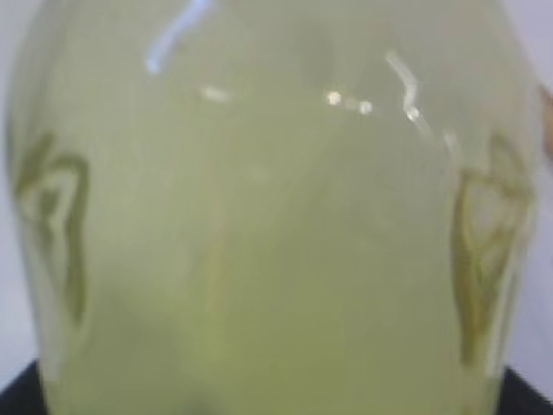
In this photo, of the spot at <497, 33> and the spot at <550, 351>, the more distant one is the spot at <497, 33>.
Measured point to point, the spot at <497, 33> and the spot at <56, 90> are 16.6 cm apart.
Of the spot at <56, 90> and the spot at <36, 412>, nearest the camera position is the spot at <36, 412>.
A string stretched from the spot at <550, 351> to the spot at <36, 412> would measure 18.2 cm.
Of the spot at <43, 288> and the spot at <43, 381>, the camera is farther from the spot at <43, 288>.
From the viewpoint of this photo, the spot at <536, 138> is 25.1 cm away.
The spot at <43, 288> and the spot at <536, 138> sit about 17.5 cm from each other.
